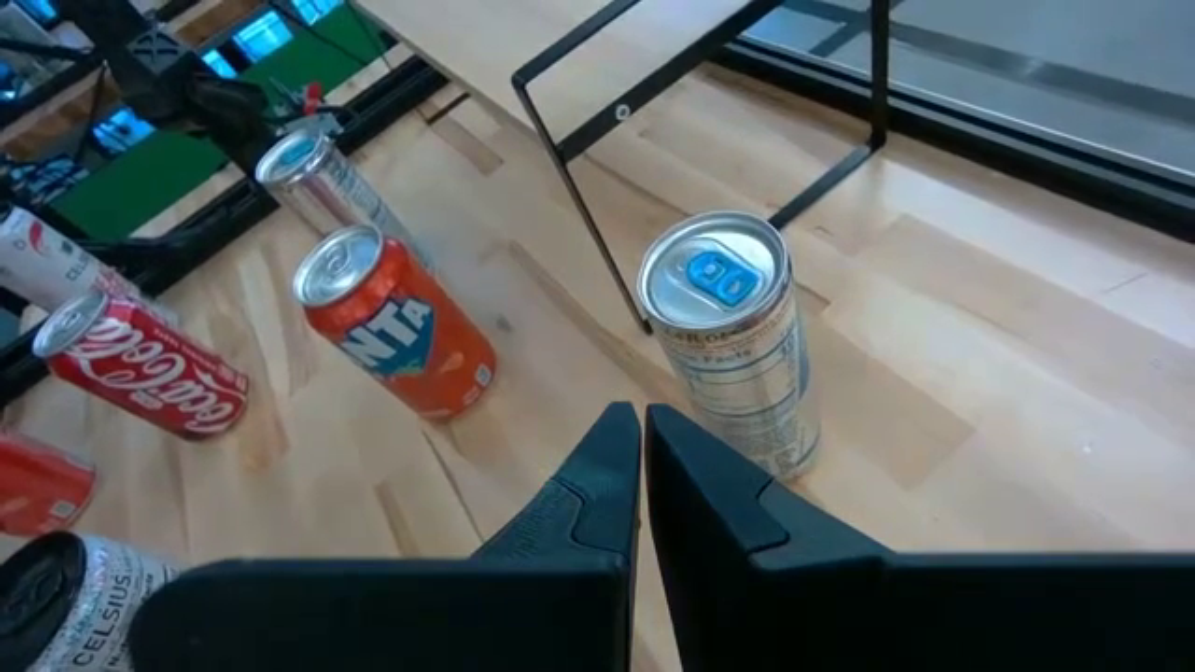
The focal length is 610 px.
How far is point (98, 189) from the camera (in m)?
1.397
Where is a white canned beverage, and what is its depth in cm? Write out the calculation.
Location: (716, 273)
Edges: (669, 359), (804, 335)
Size in pixels = √((804 - 669)² + (359 - 335)²) = 137 px
Actual size ≈ 4.7 cm
Depth = focal length · actual size / size in pixels = 610 · 4.7 / 137 = 20.9 cm
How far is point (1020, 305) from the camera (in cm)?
29.7
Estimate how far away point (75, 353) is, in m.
0.378
